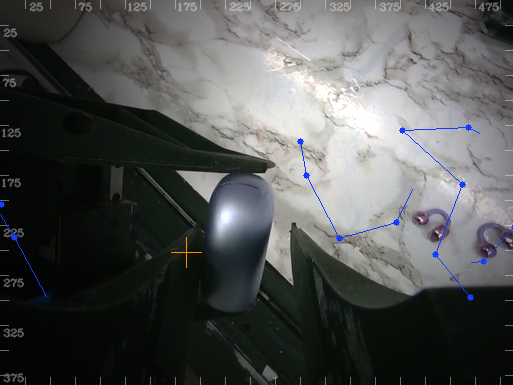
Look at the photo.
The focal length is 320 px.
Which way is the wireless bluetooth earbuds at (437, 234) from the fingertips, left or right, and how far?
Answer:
Right 15.4 cm
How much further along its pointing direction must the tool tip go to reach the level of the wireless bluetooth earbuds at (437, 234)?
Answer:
5.9 cm
